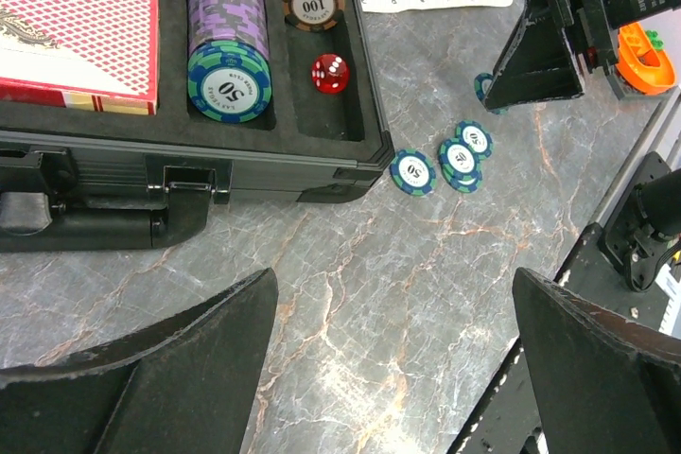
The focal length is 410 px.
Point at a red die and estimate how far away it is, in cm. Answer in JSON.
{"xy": [330, 68], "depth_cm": 25.0}
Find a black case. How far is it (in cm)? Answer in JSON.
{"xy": [130, 172], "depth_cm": 18.4}
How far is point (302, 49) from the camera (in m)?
0.269
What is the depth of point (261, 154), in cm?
19.8
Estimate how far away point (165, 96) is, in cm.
18.8
